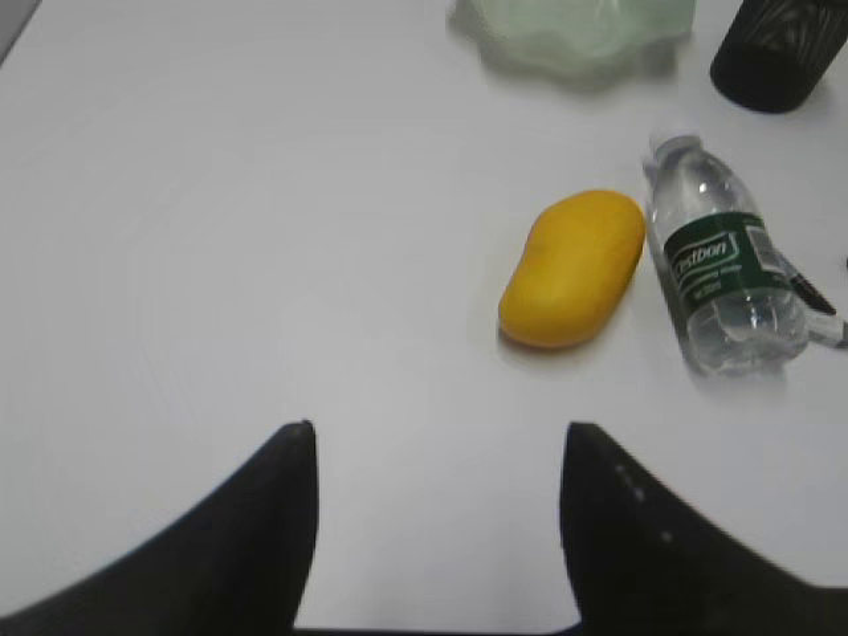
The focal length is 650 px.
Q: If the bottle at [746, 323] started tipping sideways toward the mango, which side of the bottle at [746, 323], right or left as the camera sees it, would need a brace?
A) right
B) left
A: B
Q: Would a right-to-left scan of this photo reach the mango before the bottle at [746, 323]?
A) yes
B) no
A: B
